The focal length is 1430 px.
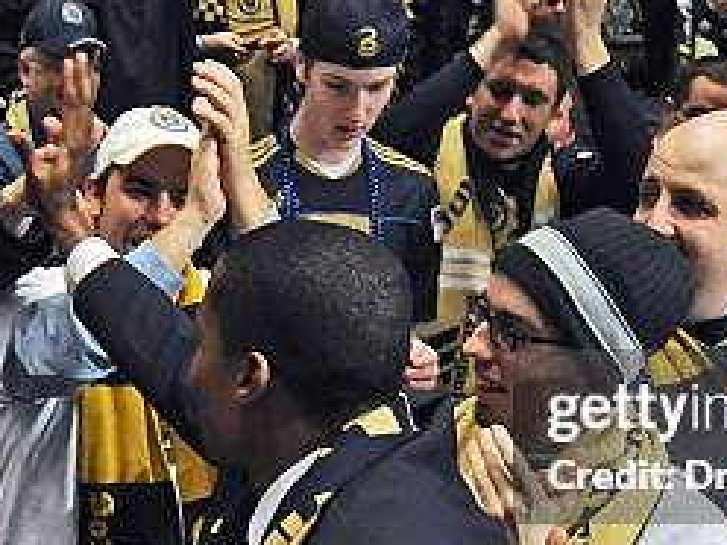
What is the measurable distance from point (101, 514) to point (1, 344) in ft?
1.13

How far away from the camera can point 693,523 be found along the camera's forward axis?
174cm

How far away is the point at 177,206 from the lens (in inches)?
101

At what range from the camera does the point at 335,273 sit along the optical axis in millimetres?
1585

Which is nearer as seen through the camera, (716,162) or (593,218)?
(593,218)

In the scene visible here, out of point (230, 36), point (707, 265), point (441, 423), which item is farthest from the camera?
point (230, 36)

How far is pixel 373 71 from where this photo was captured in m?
3.16

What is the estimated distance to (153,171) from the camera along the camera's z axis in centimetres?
253

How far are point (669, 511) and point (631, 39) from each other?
373cm

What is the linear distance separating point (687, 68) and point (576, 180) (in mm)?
900

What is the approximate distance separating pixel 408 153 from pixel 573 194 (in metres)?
0.42

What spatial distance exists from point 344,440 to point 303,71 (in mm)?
1924

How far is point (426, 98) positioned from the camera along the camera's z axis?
3.53 metres

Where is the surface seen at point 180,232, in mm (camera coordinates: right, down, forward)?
(-307, -67, 2385)

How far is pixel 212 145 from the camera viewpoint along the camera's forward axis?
94.0 inches

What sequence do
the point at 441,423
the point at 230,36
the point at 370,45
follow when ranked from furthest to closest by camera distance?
1. the point at 230,36
2. the point at 370,45
3. the point at 441,423

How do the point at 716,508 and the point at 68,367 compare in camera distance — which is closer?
the point at 716,508

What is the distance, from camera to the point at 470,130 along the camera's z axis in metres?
3.48

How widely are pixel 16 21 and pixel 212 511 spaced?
12.8 feet

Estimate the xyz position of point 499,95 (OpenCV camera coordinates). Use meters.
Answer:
(0.33, -0.42, 3.40)

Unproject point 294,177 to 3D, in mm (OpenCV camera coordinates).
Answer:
(-157, -217, 3241)

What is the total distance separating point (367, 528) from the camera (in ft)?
4.65

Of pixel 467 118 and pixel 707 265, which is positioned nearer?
pixel 707 265
